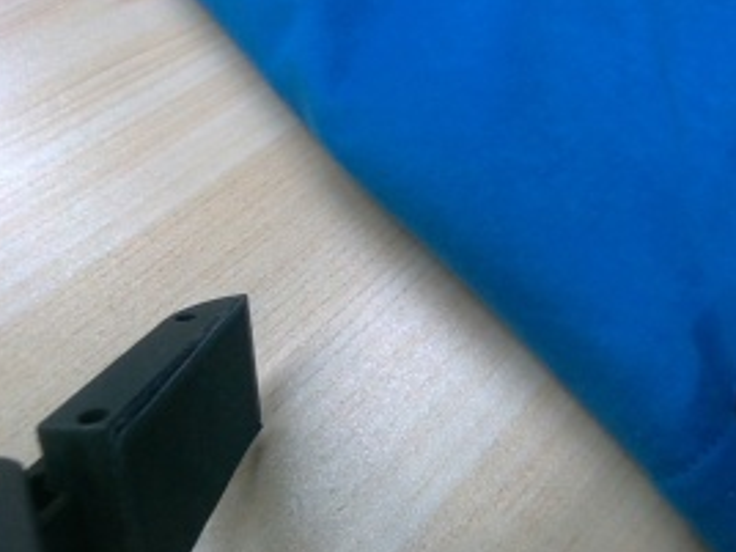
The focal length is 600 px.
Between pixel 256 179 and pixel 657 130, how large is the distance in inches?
3.70

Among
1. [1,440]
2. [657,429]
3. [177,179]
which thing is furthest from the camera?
[177,179]

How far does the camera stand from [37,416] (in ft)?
0.362

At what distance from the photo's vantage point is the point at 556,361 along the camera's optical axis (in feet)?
0.347

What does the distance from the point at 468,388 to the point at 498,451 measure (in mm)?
12

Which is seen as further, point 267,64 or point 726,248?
point 267,64

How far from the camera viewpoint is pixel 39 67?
6.24 inches

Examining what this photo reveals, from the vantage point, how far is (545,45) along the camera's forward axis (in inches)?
6.05

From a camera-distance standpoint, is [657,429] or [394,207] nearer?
[657,429]

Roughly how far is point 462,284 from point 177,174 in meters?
0.068

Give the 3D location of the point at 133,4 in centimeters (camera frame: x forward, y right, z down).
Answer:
(17.0, -6.2, -7.3)

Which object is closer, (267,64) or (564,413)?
(564,413)

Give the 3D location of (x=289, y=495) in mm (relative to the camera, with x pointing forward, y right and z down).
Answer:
(99, -12, 36)

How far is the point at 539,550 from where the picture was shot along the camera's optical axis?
9.0 cm

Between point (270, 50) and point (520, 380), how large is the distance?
9.7cm

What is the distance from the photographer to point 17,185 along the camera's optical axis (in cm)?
13.8

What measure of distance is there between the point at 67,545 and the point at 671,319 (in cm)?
9.1

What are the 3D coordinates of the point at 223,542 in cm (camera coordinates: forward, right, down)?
(9.6, -2.2, 4.2)

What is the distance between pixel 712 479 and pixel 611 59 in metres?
0.115

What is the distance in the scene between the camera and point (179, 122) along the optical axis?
145mm

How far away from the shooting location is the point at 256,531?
0.317 ft

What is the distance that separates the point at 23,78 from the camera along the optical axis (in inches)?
6.16

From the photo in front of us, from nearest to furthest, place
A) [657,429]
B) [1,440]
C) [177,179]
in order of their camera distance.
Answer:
[657,429], [1,440], [177,179]
